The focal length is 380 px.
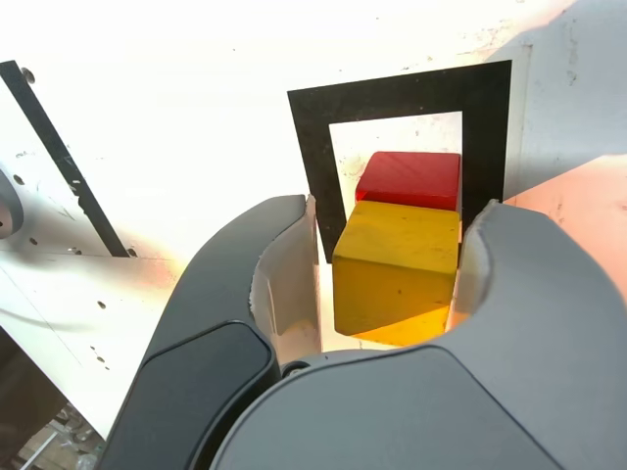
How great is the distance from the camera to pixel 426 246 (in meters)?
0.123

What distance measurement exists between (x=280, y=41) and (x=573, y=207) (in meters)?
0.153

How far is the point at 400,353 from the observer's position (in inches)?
2.43

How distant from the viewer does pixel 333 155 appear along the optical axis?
19.7 cm

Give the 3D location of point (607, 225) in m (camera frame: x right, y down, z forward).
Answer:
(0.135, -0.005, 0.173)

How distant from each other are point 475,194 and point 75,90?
235 millimetres

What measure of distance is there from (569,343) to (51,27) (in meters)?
0.269

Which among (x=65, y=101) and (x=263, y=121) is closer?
(x=263, y=121)

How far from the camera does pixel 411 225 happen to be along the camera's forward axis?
0.436 ft

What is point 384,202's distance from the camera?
15.5cm

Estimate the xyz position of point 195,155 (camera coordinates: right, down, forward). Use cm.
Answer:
(-6.8, -4.8, 22.7)

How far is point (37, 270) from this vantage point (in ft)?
1.224

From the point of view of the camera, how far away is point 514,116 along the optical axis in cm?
15.9

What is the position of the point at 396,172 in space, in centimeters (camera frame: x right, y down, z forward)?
(3.7, -2.7, 16.6)

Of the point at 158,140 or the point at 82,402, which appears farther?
the point at 82,402

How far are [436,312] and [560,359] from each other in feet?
0.194

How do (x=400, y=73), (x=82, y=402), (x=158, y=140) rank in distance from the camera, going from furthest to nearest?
(x=82, y=402)
(x=158, y=140)
(x=400, y=73)

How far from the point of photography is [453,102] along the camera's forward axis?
16.4cm

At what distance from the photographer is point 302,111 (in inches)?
7.43

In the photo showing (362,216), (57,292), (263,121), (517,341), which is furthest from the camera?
(57,292)

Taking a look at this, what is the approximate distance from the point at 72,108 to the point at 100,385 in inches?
15.69

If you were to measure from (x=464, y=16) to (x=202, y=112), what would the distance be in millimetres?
135

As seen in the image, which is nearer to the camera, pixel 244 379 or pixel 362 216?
pixel 244 379
